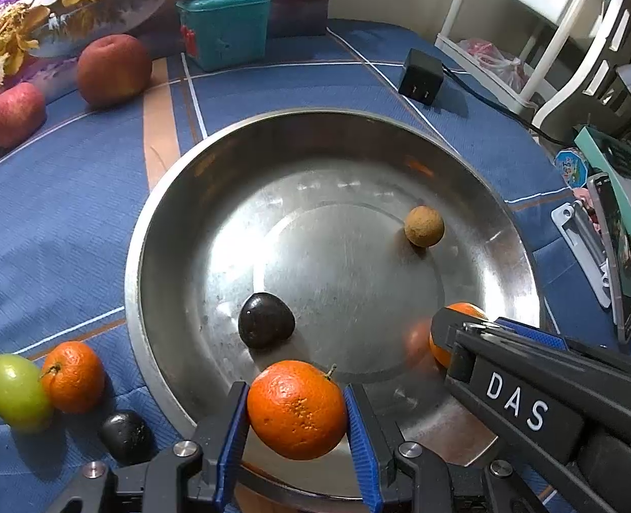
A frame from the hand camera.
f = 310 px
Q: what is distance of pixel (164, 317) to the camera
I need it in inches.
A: 5.0 in
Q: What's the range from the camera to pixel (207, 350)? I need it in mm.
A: 139 mm
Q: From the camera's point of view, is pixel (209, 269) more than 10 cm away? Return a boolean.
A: true
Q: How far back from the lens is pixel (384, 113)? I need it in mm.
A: 256 mm
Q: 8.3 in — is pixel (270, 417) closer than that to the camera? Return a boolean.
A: true
